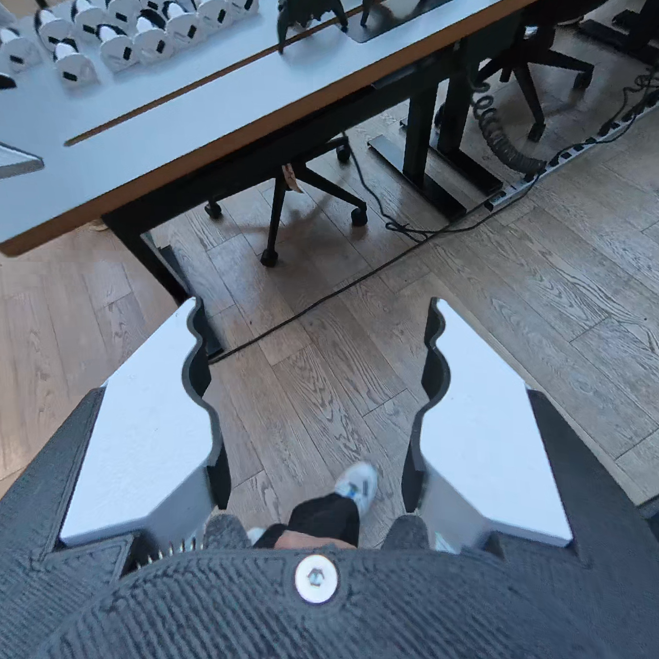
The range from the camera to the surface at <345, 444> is 108.1 cm.
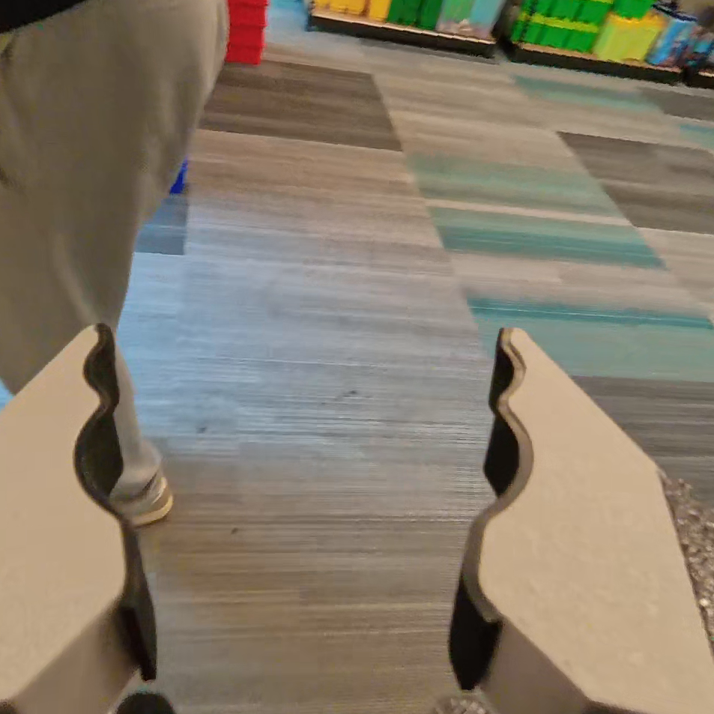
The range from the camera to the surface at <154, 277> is 177.9 cm.
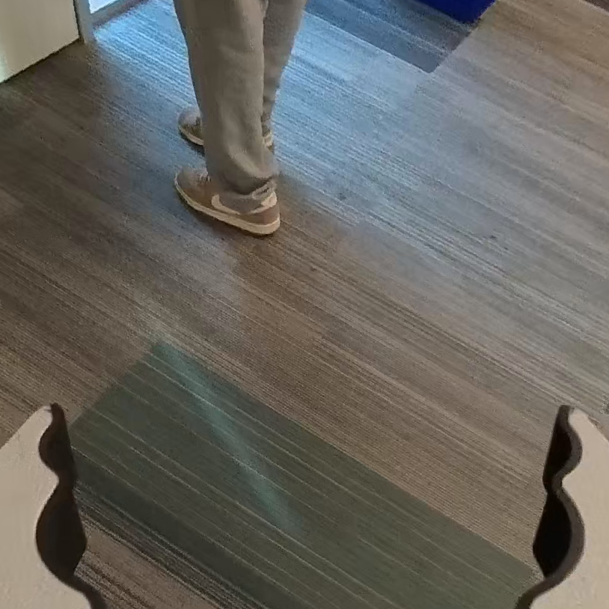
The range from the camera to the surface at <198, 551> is 101.9 cm.
